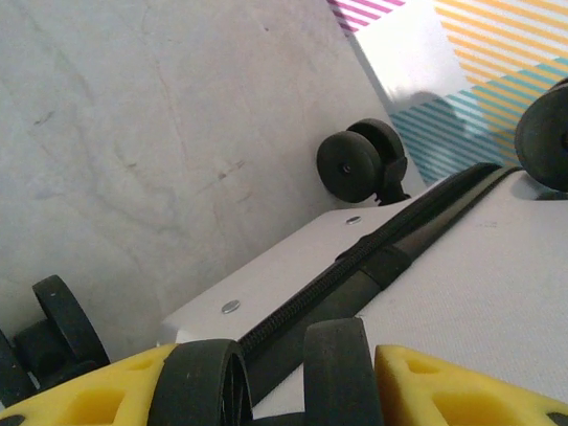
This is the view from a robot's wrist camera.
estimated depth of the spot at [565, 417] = 6cm
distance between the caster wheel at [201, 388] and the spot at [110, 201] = 20cm
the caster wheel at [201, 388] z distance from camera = 7cm
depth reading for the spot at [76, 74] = 23cm
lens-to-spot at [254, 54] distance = 31cm
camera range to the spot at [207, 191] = 28cm
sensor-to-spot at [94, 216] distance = 23cm
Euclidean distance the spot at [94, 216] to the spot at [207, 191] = 7cm
